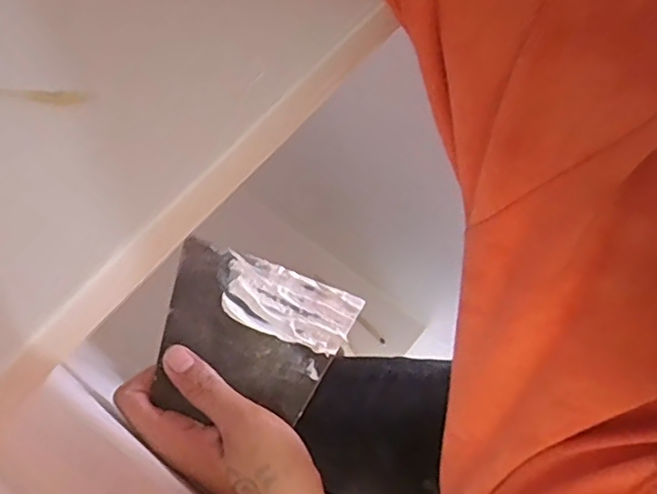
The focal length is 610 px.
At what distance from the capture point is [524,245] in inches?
8.12

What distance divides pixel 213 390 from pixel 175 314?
52 millimetres

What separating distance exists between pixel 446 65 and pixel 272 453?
0.21 metres

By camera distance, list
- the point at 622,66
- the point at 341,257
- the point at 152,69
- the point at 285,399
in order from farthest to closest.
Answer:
1. the point at 341,257
2. the point at 285,399
3. the point at 152,69
4. the point at 622,66

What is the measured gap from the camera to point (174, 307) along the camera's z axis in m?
0.34

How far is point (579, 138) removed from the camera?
0.16 meters

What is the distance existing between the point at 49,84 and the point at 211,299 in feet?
0.66

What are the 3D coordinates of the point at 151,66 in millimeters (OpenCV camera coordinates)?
(-48, -49, 166)

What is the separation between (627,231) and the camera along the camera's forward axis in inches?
6.35

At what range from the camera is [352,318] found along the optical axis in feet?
1.20

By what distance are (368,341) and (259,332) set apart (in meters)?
0.70

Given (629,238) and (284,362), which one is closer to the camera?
(629,238)

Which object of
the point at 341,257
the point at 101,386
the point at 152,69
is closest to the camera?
the point at 152,69

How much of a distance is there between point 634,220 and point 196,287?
0.24 metres

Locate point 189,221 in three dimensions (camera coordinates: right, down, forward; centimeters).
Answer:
(-3.5, -0.6, 15.6)

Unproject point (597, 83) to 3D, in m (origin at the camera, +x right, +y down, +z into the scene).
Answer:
(0.066, -0.040, 0.150)

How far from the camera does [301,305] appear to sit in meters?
0.36

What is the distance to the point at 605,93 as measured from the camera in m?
0.15

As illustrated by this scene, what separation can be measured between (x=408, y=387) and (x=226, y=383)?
30.5cm

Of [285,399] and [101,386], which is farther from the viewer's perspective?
[101,386]

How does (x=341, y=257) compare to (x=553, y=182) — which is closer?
(x=553, y=182)

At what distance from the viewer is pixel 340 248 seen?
1072mm

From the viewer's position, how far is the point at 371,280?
108.3cm
